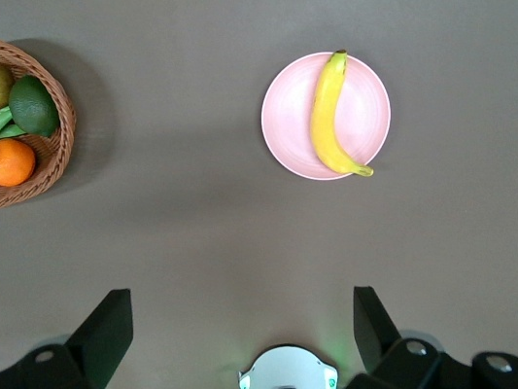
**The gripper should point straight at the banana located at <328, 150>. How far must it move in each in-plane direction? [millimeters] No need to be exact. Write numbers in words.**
One hundred nine millimetres right, then twenty-two millimetres up.

